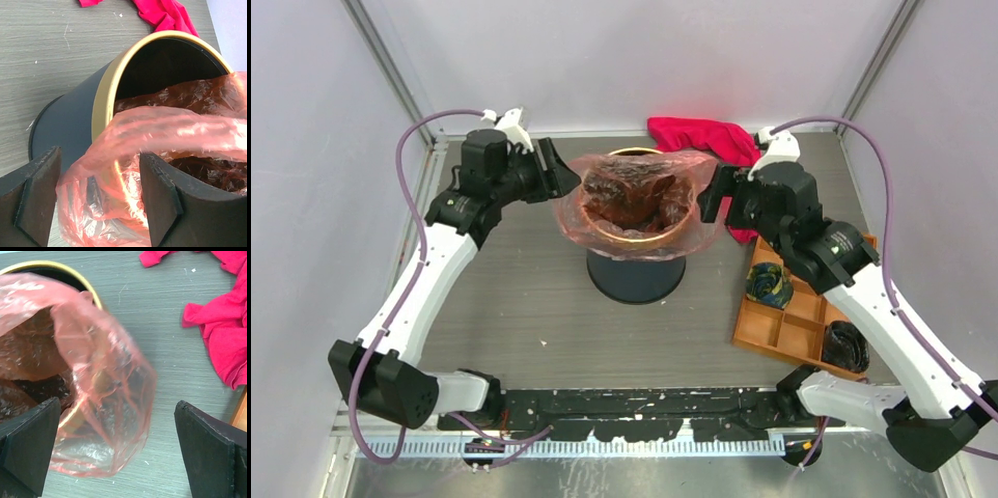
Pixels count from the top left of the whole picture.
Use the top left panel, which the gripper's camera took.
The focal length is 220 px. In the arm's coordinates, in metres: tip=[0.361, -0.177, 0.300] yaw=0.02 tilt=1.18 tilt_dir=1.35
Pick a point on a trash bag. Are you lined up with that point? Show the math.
Trash bag: at (101, 190)
Where the gripper would land if lowered vertically: (86, 154)
Offset right in the picture ≈ 0.017 m
Offset up in the picture ≈ -0.027 m
Picture right, in the arm's axes = (cos(yaw), sin(yaw)) = (cos(0.02), sin(0.02)) = (1.000, 0.020)
Picture up, in the arm's axes = (-sin(yaw), cos(yaw)) = (-0.020, 1.000)
Move = offset right × picture right + offset up × picture up = 0.017 × (1.000, 0.020) + (-0.027) × (-0.020, 1.000) = (0.018, -0.027) m
New position = tip + move = (0.361, -0.177) + (0.018, -0.027) = (0.379, -0.204) m
Length of the move = √(0.018² + (-0.027)²) = 0.032 m
Lined up (within 0.02 m)? 0.032 ≥ 0.02, so no
